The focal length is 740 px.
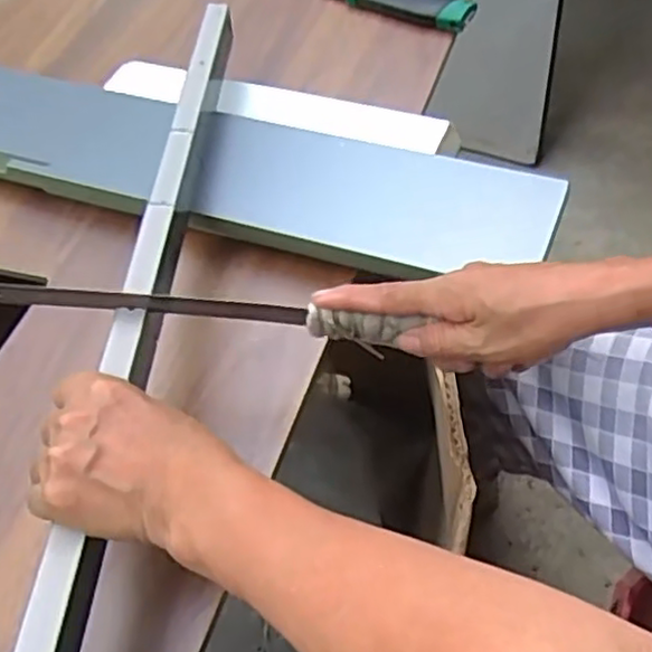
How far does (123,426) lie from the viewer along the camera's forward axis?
0.375 metres

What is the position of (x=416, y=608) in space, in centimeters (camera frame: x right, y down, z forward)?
(3.1, 9.3, 24.4)

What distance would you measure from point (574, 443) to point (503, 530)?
49.0cm

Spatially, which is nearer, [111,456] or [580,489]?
[111,456]

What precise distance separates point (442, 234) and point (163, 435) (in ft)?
0.929

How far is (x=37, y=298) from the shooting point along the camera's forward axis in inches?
17.96

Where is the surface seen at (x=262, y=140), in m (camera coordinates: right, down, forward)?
(-0.045, -0.144, 0.586)

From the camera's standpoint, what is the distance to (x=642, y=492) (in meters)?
0.464

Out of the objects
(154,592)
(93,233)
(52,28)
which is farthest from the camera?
(52,28)

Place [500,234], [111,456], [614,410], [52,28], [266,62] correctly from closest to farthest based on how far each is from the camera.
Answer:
[111,456], [614,410], [500,234], [266,62], [52,28]

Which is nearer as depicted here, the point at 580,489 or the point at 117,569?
the point at 117,569

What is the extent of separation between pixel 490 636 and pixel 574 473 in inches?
12.84

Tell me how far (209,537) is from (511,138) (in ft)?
3.886

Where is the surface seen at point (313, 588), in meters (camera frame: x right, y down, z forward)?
(-0.003, 0.097, 0.282)

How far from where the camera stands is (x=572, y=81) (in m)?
1.451

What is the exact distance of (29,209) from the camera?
2.056 ft

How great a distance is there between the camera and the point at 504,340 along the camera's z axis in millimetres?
371

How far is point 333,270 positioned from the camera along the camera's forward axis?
0.524 meters

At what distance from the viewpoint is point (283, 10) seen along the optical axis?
29.11 inches

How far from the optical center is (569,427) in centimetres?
52.2

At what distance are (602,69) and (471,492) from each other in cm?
135.8

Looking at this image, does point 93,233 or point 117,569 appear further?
point 93,233

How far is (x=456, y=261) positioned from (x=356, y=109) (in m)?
0.151
